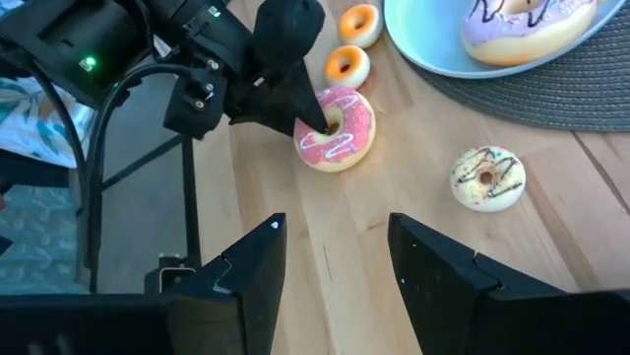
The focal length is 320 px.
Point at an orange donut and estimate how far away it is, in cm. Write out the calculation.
Location: (346, 69)
Edges: (325, 67), (369, 67)
Size in pixels = 369 - 325 = 44 px
True size ~ 4.5 cm
Depth = focal length * true size / size in pixels = 320 * 4.5 / 44 = 32.7 cm
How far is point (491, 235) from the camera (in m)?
0.230
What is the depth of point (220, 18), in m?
0.243
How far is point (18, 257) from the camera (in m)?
1.804
